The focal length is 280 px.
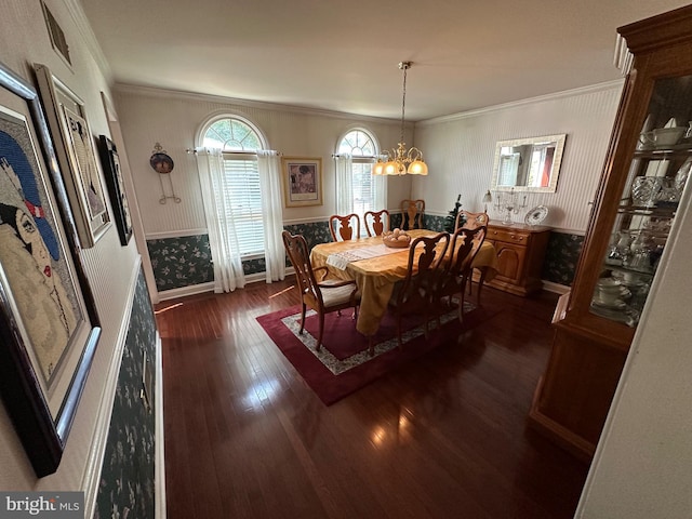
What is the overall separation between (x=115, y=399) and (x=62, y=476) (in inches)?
17.6

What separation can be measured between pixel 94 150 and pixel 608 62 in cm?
375

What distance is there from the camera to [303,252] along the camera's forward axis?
81.8 inches

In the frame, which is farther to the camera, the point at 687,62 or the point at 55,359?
the point at 687,62

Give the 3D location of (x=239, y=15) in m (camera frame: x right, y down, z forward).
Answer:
(-0.62, -1.42, 1.62)

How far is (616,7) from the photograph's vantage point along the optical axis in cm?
152

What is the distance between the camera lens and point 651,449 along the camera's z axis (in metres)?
0.62

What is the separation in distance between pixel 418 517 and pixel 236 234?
3.41 meters

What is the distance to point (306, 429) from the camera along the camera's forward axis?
1.71m

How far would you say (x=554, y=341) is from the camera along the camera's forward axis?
5.21 ft

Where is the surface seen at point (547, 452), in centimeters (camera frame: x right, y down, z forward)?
(113, 108, 156)

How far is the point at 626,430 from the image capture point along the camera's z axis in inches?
25.5

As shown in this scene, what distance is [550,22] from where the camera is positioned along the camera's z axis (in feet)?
5.53

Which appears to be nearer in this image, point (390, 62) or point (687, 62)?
point (687, 62)

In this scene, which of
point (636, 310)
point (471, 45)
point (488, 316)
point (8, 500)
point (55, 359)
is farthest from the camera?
point (488, 316)

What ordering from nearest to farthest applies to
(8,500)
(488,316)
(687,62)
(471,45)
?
(8,500) → (687,62) → (471,45) → (488,316)

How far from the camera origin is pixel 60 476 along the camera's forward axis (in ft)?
1.78

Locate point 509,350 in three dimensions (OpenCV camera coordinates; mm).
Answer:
(1437, 801, 2434)

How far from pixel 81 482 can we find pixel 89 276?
2.13ft

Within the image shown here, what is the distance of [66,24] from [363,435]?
269cm

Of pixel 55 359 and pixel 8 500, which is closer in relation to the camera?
pixel 8 500

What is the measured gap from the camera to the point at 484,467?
148 centimetres

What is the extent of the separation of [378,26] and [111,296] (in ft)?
6.95
